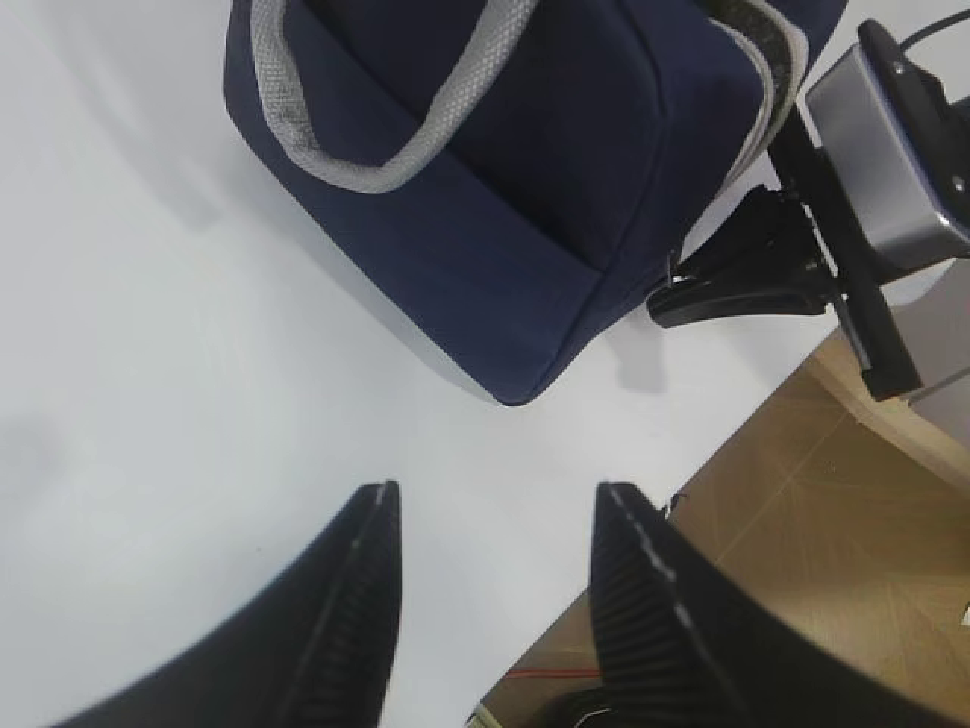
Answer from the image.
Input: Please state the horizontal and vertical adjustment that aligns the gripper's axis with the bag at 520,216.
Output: 0.9 centimeters right; 2.1 centimeters up
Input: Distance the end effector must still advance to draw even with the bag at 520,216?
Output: 16.7 centimeters
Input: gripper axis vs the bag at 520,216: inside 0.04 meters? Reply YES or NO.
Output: YES
